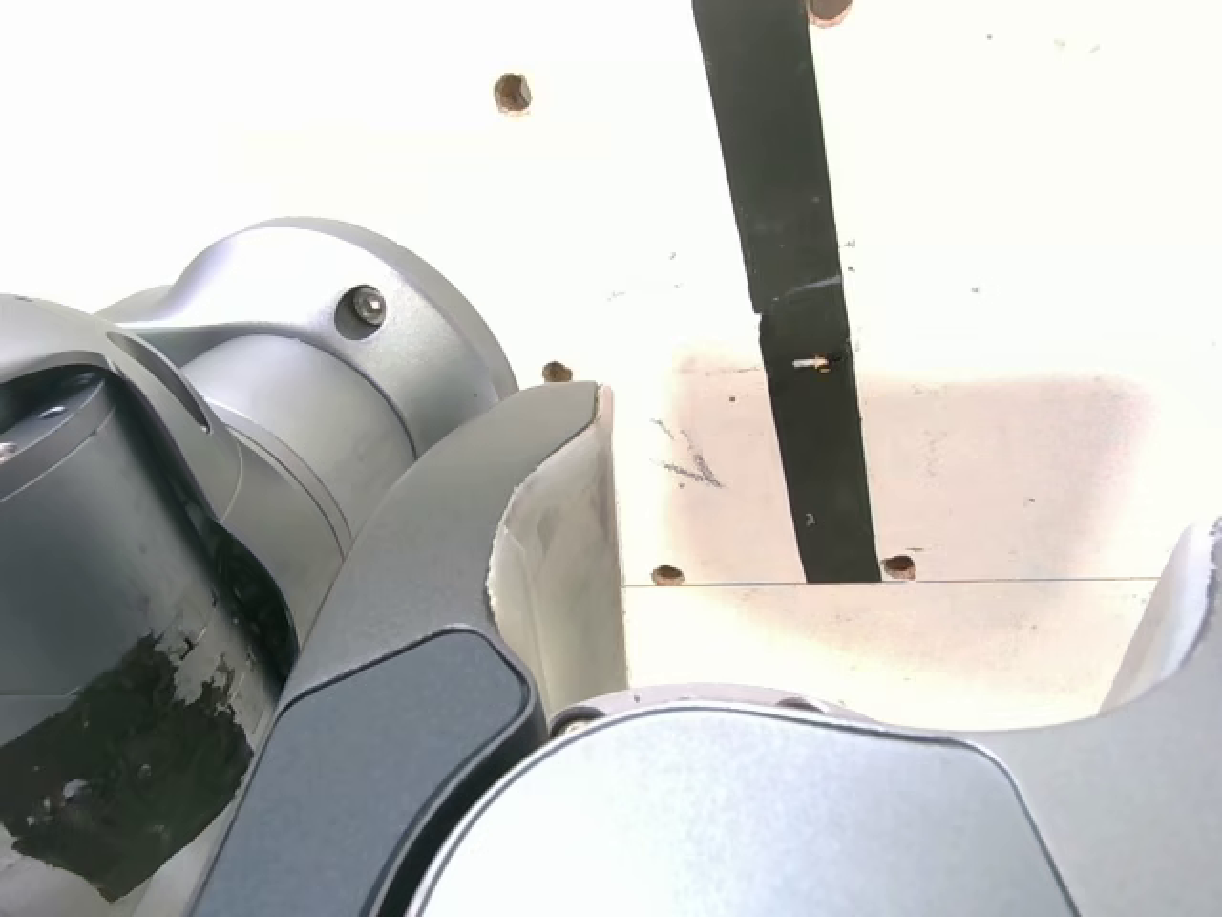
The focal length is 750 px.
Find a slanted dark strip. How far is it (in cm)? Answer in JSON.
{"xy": [753, 39], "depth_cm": 13.9}
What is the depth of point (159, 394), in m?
0.126
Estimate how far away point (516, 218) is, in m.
0.171
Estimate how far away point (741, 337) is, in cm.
17.3
